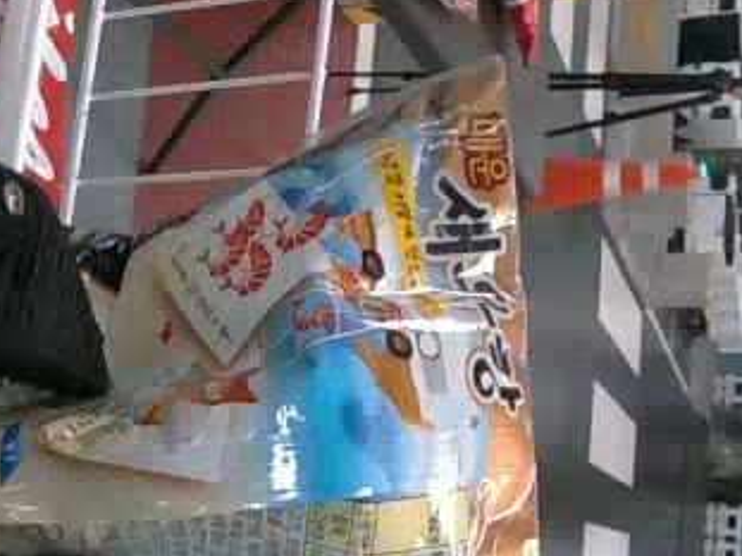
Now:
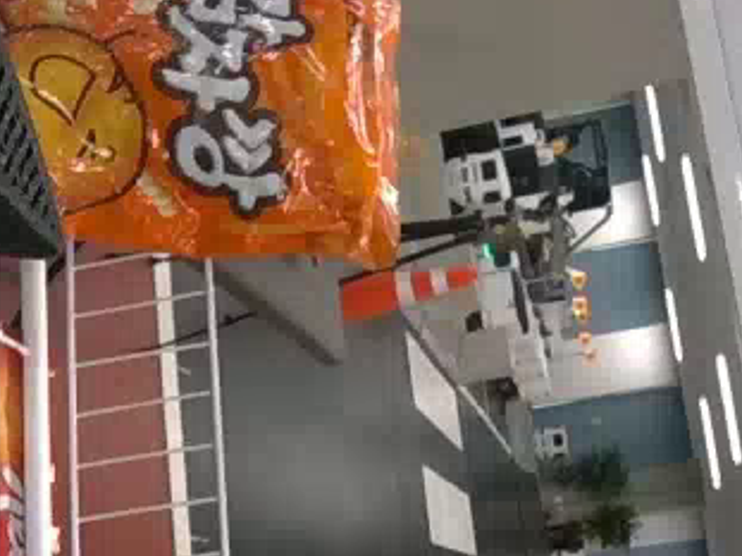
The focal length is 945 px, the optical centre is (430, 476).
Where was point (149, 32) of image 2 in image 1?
out of view
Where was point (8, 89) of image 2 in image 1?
moved
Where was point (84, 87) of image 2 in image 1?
out of view
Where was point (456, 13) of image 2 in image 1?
out of view
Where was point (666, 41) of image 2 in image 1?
out of view
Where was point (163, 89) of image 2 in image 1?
out of view
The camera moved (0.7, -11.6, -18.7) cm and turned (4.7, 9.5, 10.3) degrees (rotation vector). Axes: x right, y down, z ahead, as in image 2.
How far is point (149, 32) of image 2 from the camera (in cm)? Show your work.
In image 1: out of view, so can't triangulate
Depth ≈ 41.9 cm
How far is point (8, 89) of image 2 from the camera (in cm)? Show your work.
In image 1: it moved, so can't triangulate
Depth ≈ 13.5 cm
